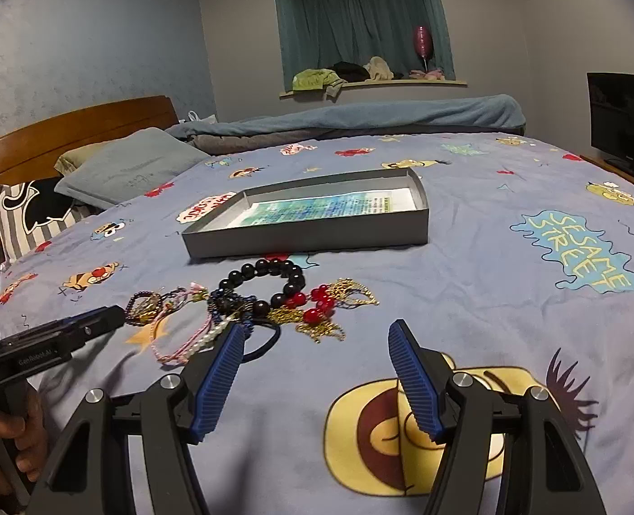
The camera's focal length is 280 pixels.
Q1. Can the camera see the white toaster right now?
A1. No

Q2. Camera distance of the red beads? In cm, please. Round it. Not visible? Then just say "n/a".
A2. 19

